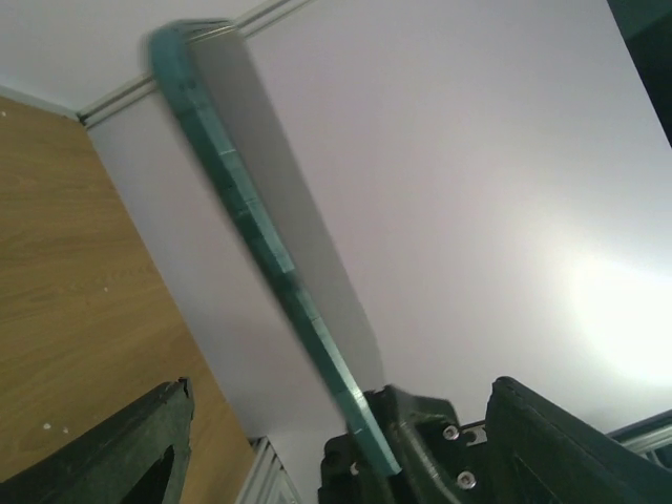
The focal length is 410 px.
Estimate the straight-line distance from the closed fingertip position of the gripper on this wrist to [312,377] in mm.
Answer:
766

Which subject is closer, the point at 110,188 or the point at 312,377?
the point at 110,188

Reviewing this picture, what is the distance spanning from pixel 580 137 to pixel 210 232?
711 millimetres

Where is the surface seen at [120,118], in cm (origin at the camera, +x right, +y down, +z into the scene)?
(-42.0, -27.1, 80.0)

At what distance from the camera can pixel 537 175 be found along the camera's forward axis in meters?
0.751

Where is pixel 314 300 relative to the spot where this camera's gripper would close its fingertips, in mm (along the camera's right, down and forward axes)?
(-6, -23, 6)

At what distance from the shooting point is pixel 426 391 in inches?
32.16

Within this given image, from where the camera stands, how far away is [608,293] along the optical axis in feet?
2.502

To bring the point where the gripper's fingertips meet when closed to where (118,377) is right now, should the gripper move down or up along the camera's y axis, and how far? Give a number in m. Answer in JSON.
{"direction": "down", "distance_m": 0.128}

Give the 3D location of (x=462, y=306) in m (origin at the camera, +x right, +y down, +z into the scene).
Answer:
(0.246, 0.096, 0.791)

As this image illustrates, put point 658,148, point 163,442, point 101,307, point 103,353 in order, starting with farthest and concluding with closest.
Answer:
point 658,148 → point 101,307 → point 103,353 → point 163,442

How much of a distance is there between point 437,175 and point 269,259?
2.380ft

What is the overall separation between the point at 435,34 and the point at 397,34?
0.221 feet

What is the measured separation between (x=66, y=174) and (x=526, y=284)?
2.668 feet

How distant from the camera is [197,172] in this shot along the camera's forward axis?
2.626 ft

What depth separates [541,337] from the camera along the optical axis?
785 mm

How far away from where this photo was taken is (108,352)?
1.811ft

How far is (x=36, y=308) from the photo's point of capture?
475 mm

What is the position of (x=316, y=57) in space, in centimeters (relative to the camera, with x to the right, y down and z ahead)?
(-3.3, -36.9, 76.0)

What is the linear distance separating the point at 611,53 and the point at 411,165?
1.294ft

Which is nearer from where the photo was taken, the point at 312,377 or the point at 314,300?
the point at 314,300

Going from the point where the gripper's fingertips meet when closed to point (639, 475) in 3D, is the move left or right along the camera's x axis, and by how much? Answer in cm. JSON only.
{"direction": "right", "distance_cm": 4.0}

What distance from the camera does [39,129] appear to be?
2.047ft

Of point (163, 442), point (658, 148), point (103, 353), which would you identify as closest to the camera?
point (163, 442)

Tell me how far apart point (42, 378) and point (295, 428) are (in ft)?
1.699

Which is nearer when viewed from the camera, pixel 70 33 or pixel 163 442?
pixel 163 442

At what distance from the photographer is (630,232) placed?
747mm
